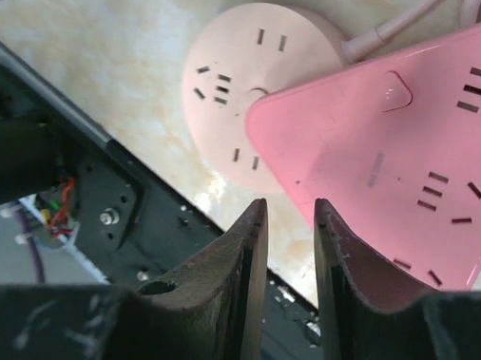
Which way, right or left in the image, would the round pale pink socket at (237, 81) be shoved if the pink triangular socket at (432, 138) were pushed straight into it?
Answer:
left
Before grasping, the arm should get the pink triangular socket at (432, 138) into the image centre. Should the camera yaw right or left?
Answer:
right
If this photo were rotated 180 degrees, which would then sit nearer the bottom edge, the pink triangular socket at (432, 138) or the round pale pink socket at (237, 81)?
Answer:
the round pale pink socket
